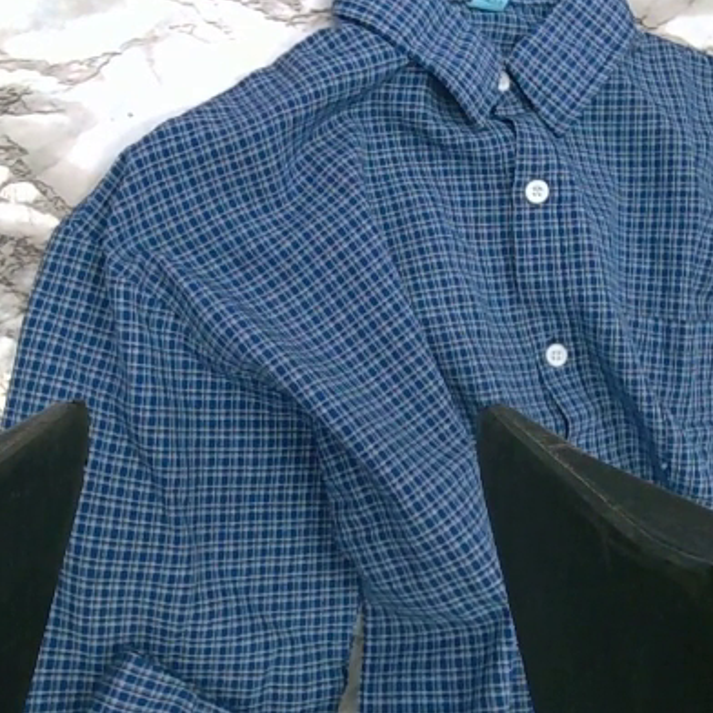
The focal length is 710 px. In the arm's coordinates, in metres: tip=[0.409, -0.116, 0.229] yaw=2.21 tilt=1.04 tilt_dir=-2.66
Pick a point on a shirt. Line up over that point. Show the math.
Shirt: at (530, 206)
Going straight down, the gripper lands at: (190, 426)
Error right in the picture ≈ 0.181 m
Error up in the picture ≈ 0.120 m
Picture right, in the arm's axes = (cos(yaw), sin(yaw)) = (cos(2.21), sin(2.21)) = (-0.597, 0.803)
Picture up, in the arm's axes = (-sin(yaw), cos(yaw)) = (-0.803, -0.597)
Move = error right × picture right + error up × picture up = 0.181 × (-0.597, 0.803) + 0.120 × (-0.803, -0.597) = (-0.204, 0.074) m
Target = tip + move = (0.409, -0.116) + (-0.204, 0.074) = (0.205, -0.042) m
Distance to move = √((-0.204)² + 0.074²) = 0.217 m
Lined up before moving (within 0.02 m)? 0.217 ≥ 0.02, so no
